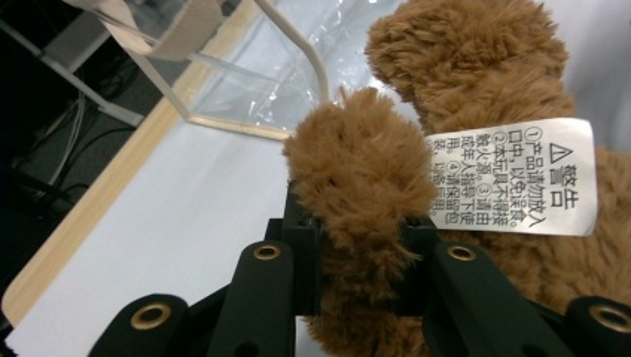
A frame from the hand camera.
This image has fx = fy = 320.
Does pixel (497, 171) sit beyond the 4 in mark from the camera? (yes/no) Yes.
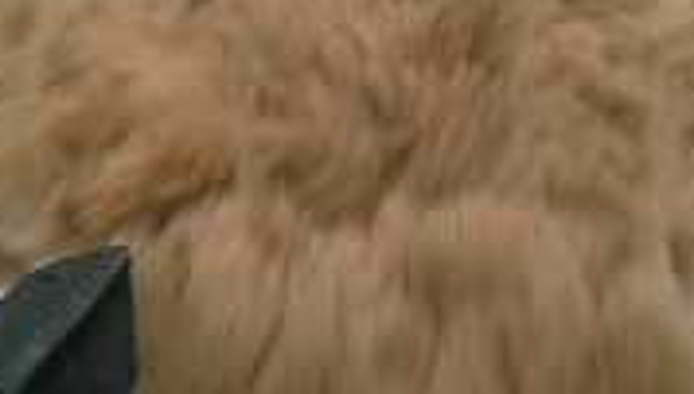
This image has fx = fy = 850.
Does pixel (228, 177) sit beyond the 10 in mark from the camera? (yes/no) No.
